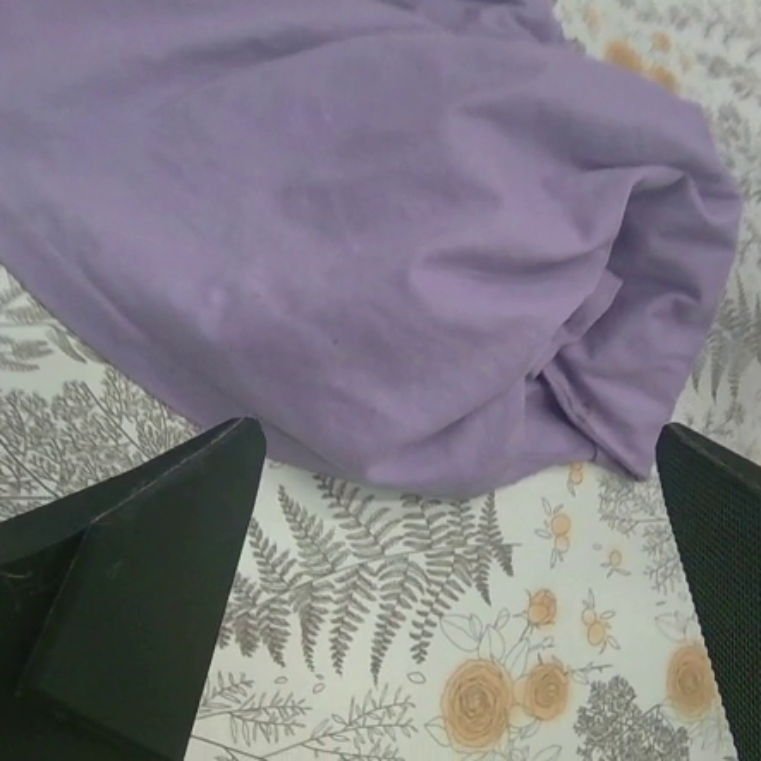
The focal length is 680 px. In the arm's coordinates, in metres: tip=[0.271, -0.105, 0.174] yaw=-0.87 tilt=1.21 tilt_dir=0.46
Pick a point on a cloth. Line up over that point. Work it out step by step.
Cloth: pixel (380, 224)
Going straight down, the gripper lands at: (246, 483)
Gap right in the picture ≈ 0.033 m
Gap up in the picture ≈ 0.108 m
Picture right, in the arm's axes = (cos(yaw), sin(yaw)) = (cos(-0.87), sin(-0.87)) = (0.645, -0.764)
Picture up, in the arm's axes = (-sin(yaw), cos(yaw)) = (0.764, 0.645)
Move = gap right × picture right + gap up × picture up = 0.033 × (0.645, -0.764) + 0.108 × (0.764, 0.645) = (0.104, 0.044) m
Goal = tip + move = (0.271, -0.105) + (0.104, 0.044) = (0.375, -0.061) m
Distance to move = √(0.104² + 0.044²) = 0.113 m
Lined up before the move (within 0.02 m)? 0.113 ≥ 0.02, so no
